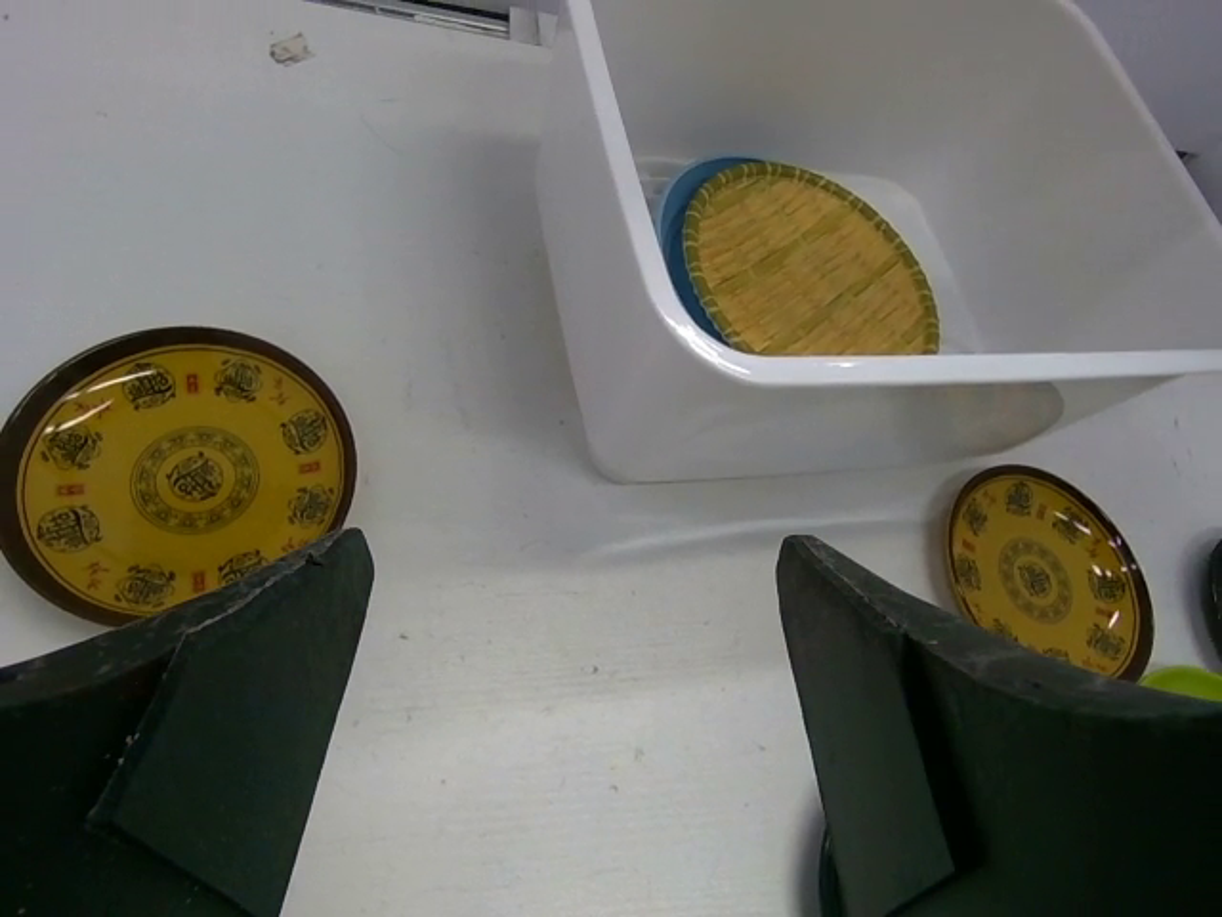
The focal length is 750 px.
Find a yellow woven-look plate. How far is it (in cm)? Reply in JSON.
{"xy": [799, 268], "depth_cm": 45.5}
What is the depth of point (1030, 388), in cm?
33.2
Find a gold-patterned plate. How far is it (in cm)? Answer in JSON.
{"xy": [1045, 574], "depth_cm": 47.0}
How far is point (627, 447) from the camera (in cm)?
36.2
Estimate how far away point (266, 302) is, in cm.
40.3
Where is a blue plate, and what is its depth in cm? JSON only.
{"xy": [676, 199], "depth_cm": 43.4}
